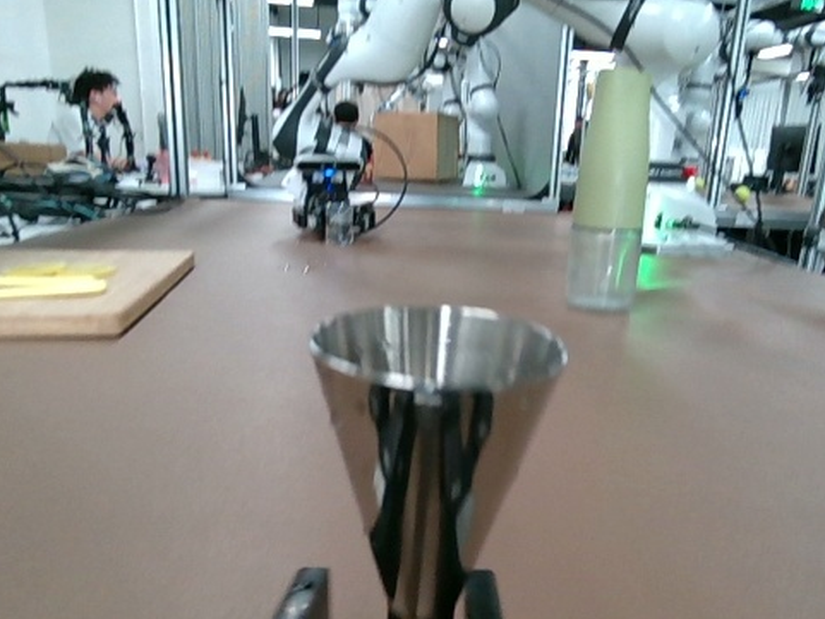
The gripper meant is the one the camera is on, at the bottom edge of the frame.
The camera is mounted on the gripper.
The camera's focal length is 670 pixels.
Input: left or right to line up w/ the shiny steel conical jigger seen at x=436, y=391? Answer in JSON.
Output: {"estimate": "right"}
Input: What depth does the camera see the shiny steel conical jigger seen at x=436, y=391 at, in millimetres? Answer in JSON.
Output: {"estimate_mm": 102}
